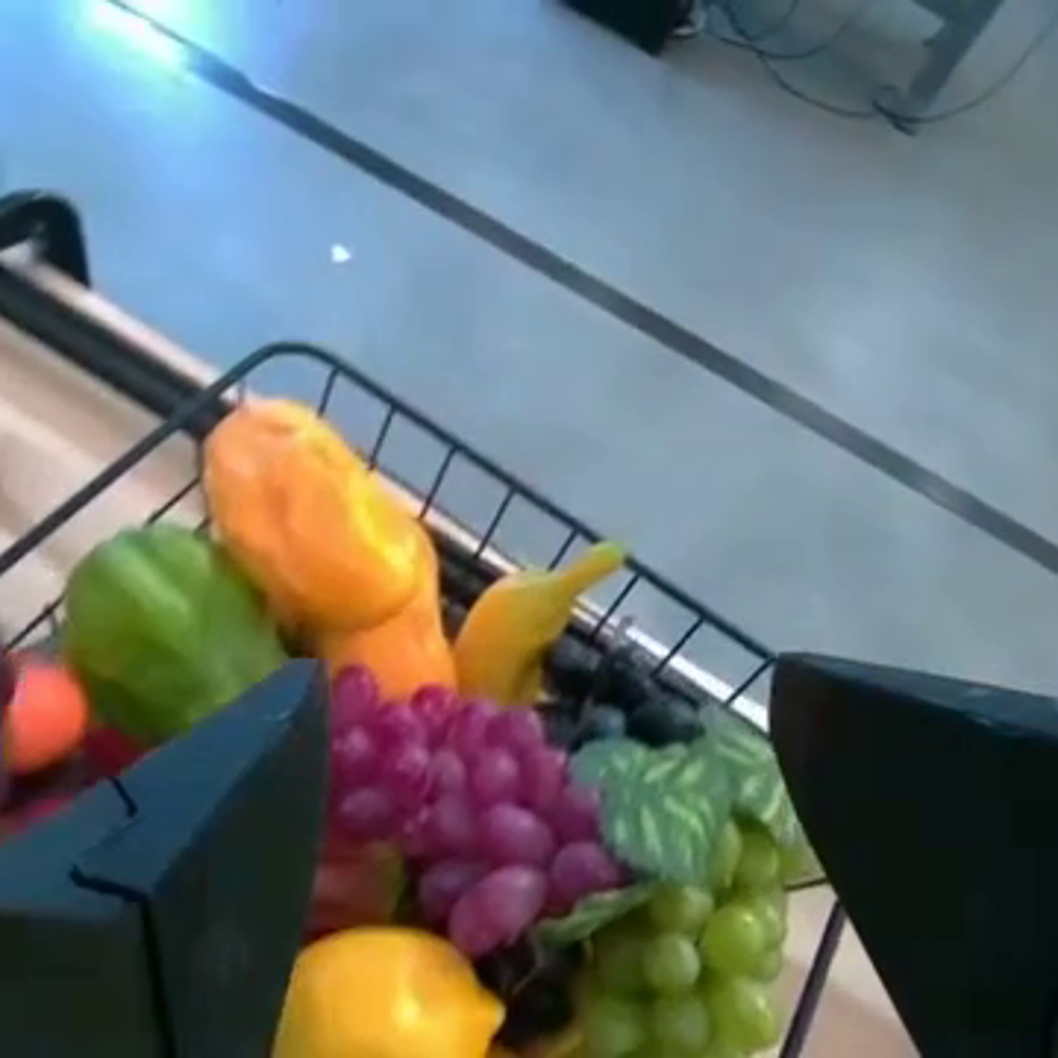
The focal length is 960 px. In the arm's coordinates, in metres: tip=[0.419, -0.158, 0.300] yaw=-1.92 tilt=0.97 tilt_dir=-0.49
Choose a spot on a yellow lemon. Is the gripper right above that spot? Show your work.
Yellow lemon: pixel (386, 1000)
Going straight down, the gripper lands at: (369, 977)
Gap right in the image ≈ 0.005 m
Gap up in the image ≈ -0.007 m
Image right, in the arm's axes = (cos(yaw), sin(yaw)) = (cos(-1.92), sin(-1.92)) = (-0.342, -0.940)
Image up, in the arm's axes = (-sin(yaw), cos(yaw)) = (0.940, -0.342)
Move = gap right × image right + gap up × image up = 0.005 × (-0.342, -0.940) + (-0.007) × (0.940, -0.342) = (-0.008, -0.002) m
Target = tip + move = (0.419, -0.158) + (-0.008, -0.002) = (0.411, -0.160) m
Distance to move = √((-0.008)² + (-0.002)²) = 0.008 m
Lined up (within 0.02 m)? 0.008 < 0.02, so yes
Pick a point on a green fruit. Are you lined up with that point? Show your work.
Green fruit: pixel (733, 941)
Going straight down, the gripper lands at: (369, 977)
Gap right in the image ≈ 0.104 m
Gap up in the image ≈ 0.011 m
Image right, in the arm's axes = (cos(yaw), sin(yaw)) = (cos(-1.92), sin(-1.92)) = (-0.342, -0.940)
Image up, in the arm's axes = (-sin(yaw), cos(yaw)) = (0.940, -0.342)
Move = gap right × image right + gap up × image up = 0.104 × (-0.342, -0.940) + 0.011 × (0.940, -0.342) = (-0.025, -0.102) m
Target = tip + move = (0.419, -0.158) + (-0.025, -0.102) = (0.394, -0.260) m
Distance to move = √((-0.025)² + (-0.102)²) = 0.105 m
Lined up (within 0.02 m)? 0.105 ≥ 0.02, so no
